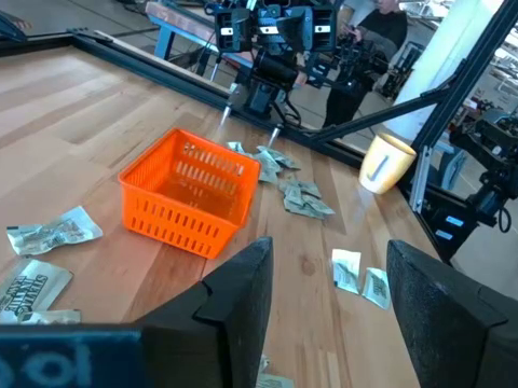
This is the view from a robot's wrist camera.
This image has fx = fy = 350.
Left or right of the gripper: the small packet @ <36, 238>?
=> left
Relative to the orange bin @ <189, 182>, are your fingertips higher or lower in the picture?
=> lower
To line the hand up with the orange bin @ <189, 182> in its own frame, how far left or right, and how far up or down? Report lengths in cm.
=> 15.2 centimetres to the left, 7.4 centimetres down
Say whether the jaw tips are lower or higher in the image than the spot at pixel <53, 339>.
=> higher
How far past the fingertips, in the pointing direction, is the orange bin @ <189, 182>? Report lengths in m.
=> 0.314 metres
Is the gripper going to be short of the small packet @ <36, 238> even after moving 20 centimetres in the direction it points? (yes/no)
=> no
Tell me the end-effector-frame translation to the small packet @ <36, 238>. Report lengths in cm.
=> 22.1 centimetres to the left, 6.8 centimetres down, 14.7 centimetres forward
